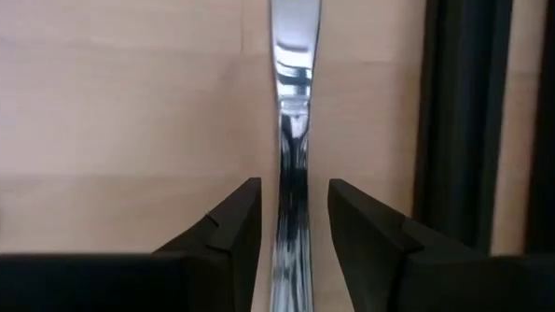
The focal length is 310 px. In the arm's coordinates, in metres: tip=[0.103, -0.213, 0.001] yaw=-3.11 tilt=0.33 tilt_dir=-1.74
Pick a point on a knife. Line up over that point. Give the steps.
Knife: pixel (293, 116)
Going straight down, the gripper lands at: (292, 188)
Offset right in the image ≈ 0.001 m
Offset up in the image ≈ 0.029 m
Image right, in the arm's axes = (cos(yaw), sin(yaw)) = (cos(-3.11), sin(-3.11)) = (-1.000, -0.032)
Image up, in the arm's axes = (-sin(yaw), cos(yaw)) = (0.032, -1.000)
Move = offset right × image right + offset up × image up = 0.001 × (-1.000, -0.032) + 0.029 × (0.032, -1.000) = (0.000, -0.029) m
New position = tip + move = (0.103, -0.213) + (0.000, -0.029) = (0.103, -0.242) m
Distance to move = √(0.000² + (-0.029)²) = 0.029 m
Lined up to begin with (within 0.02 m)? 0.029 ≥ 0.02, so no
